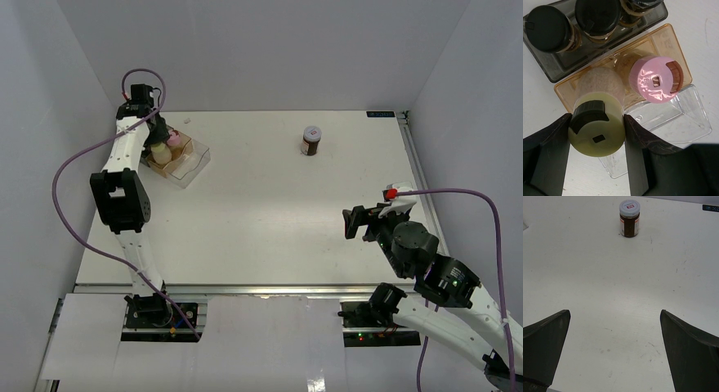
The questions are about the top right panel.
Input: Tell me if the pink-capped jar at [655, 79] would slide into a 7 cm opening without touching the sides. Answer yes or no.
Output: Yes
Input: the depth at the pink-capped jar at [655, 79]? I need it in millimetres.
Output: 154
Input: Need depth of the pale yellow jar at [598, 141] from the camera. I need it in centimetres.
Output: 12.5
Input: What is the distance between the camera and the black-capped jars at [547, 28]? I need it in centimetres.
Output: 14.2
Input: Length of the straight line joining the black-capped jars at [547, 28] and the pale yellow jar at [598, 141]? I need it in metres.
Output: 0.108
